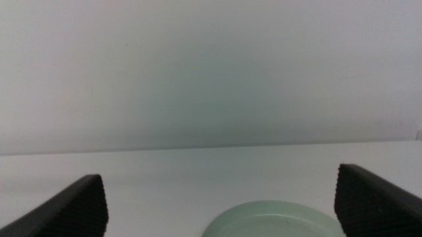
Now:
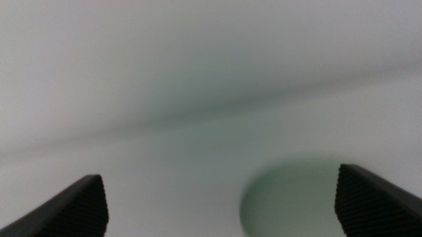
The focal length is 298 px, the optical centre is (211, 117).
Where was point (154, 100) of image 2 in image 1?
[121, 157]
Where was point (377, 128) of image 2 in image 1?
hidden
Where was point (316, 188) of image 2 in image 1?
out of view
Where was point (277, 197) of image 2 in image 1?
out of view
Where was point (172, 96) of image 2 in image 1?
[141, 157]
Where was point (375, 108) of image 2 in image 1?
hidden
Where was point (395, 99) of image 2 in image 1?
hidden
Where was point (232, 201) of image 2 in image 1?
out of view
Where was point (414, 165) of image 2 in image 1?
out of view
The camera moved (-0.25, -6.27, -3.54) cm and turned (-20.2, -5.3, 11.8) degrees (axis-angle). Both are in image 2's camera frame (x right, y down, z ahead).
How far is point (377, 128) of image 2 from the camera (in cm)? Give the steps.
Same point in image 1: hidden, so can't triangulate
Estimated depth ≈ 44.1 cm
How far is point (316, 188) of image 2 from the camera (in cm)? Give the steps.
Same point in image 1: out of view, so can't triangulate
Estimated depth ≈ 38.7 cm
